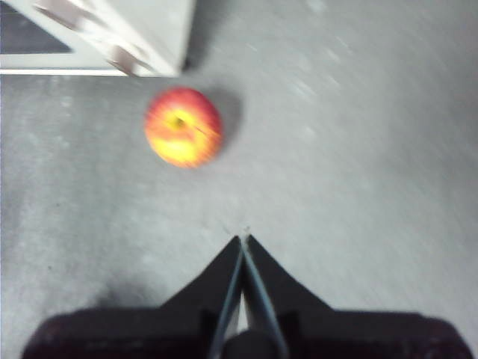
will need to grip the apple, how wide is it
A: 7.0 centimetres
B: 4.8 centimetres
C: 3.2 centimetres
A
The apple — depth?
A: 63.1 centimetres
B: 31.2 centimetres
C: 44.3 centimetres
B
